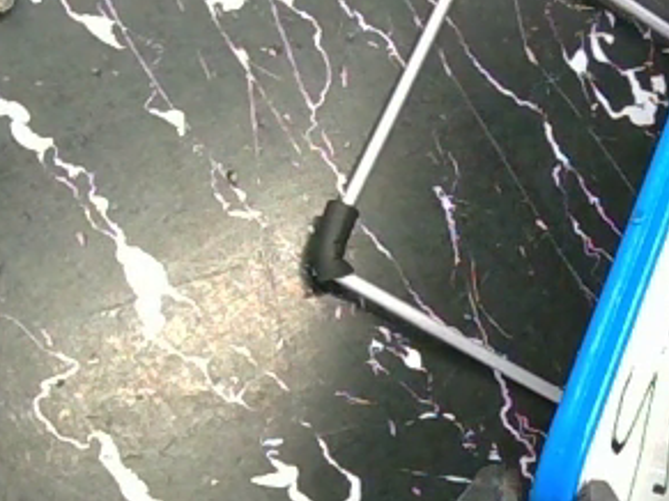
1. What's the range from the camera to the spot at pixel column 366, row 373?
12.8 in
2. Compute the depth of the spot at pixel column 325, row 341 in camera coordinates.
12.7 in
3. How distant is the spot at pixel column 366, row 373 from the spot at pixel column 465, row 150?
3.4 in
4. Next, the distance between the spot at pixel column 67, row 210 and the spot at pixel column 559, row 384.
6.5 in
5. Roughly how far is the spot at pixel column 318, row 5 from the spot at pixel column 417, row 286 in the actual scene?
3.9 in
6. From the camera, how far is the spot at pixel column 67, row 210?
12.5 in
